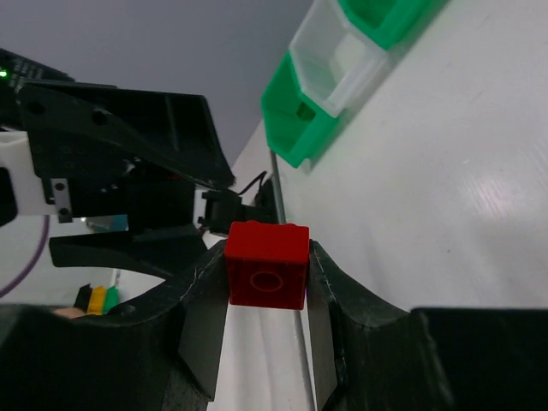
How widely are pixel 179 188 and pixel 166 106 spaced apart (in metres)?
0.07

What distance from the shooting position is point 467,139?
0.34 metres

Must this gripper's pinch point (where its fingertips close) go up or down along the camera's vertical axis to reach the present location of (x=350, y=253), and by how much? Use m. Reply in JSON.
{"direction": "down", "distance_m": 0.051}

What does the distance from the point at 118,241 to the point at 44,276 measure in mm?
2356

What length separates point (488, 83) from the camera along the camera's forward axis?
0.34 metres

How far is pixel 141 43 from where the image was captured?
674 millimetres

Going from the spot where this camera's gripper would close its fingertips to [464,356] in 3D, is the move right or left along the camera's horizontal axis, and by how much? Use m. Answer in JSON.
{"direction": "right", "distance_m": 0.022}

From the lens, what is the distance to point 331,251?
509 millimetres

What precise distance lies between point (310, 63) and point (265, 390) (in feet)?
1.94

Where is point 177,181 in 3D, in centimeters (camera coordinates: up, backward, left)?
(1.6, -24.8, 7.6)

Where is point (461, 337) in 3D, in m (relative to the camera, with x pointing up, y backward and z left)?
(-0.013, -0.032, -0.017)

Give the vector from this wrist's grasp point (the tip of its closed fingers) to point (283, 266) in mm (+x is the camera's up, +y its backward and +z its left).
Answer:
(-5, 24, -7)

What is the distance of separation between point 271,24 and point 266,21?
0.038 feet

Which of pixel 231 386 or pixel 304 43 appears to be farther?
pixel 231 386

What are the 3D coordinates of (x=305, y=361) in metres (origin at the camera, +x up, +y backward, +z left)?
(-0.241, -0.511, -0.037)

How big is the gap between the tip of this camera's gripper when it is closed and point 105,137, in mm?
112

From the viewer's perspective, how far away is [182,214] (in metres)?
0.27

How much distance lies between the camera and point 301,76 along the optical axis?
54.2 cm

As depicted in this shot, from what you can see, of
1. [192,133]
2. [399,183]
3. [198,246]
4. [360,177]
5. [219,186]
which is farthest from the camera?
[360,177]

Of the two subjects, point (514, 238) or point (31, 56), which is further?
point (31, 56)

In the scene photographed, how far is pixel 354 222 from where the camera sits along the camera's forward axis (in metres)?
0.47

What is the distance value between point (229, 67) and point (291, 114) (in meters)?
0.19

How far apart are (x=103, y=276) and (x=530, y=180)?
2.53 m

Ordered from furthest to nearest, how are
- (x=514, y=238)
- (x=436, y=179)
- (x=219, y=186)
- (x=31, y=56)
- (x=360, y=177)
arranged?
1. (x=31, y=56)
2. (x=360, y=177)
3. (x=436, y=179)
4. (x=514, y=238)
5. (x=219, y=186)

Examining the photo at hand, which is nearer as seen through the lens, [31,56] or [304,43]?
[304,43]

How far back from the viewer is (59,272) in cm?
216.6

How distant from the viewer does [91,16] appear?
2.037 ft
